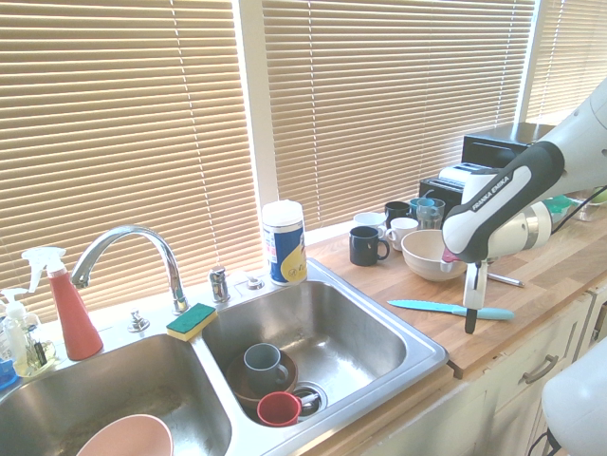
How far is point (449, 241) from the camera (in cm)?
63.4
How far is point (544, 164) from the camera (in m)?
0.465
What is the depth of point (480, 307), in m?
0.714
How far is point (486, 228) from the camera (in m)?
0.565
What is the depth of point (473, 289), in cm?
70.8
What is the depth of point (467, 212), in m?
0.596
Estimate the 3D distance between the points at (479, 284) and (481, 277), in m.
0.013
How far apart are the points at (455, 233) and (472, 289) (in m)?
0.158
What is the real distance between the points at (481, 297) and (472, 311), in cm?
7.4
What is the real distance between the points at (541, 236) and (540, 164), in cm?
19.4
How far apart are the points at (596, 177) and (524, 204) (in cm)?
8.3
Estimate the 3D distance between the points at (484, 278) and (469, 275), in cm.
2.7
